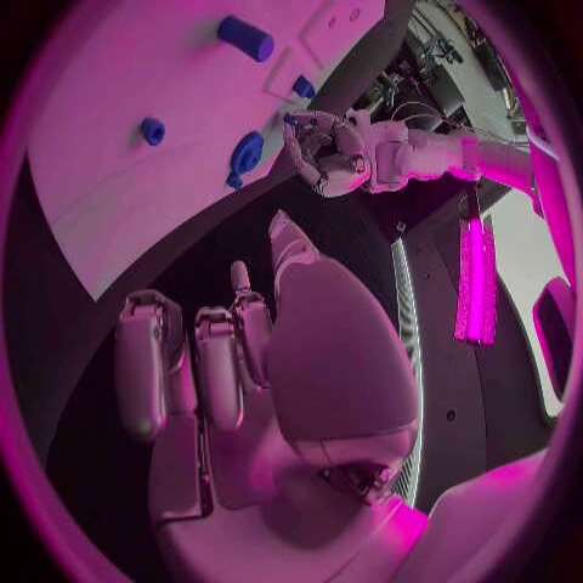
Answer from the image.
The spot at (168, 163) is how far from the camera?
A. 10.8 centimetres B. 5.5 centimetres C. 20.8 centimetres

A

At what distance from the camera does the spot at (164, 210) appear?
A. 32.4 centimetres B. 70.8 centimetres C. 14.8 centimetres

C

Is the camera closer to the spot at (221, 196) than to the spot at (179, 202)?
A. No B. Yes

A

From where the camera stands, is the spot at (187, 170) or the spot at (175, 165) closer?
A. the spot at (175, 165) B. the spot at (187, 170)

A

